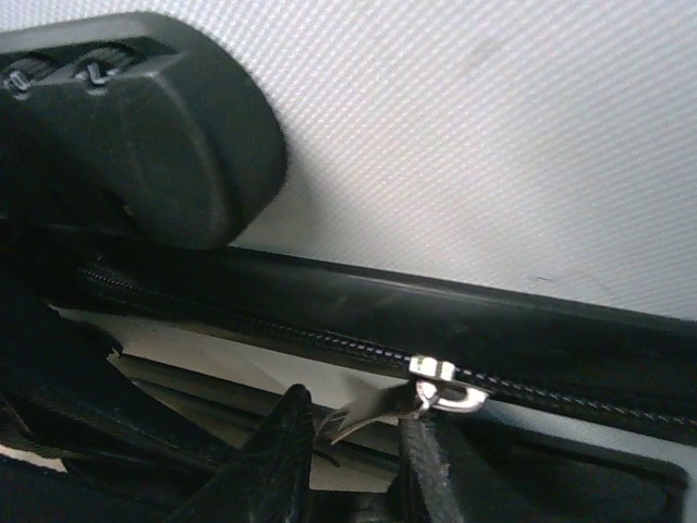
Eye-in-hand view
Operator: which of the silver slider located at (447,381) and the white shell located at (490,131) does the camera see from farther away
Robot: The silver slider is deeper.
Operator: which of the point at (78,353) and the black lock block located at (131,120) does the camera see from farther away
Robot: The point at (78,353) is deeper.
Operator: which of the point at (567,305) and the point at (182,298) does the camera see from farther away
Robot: The point at (182,298) is deeper.
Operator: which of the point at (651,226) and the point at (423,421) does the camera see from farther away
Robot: The point at (423,421) is deeper.
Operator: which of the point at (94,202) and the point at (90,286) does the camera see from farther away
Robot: The point at (90,286) is deeper.
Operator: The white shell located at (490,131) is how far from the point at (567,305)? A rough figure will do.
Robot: Around 1 inch, point to point.
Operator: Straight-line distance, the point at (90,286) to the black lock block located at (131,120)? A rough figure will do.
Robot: Around 3 inches.
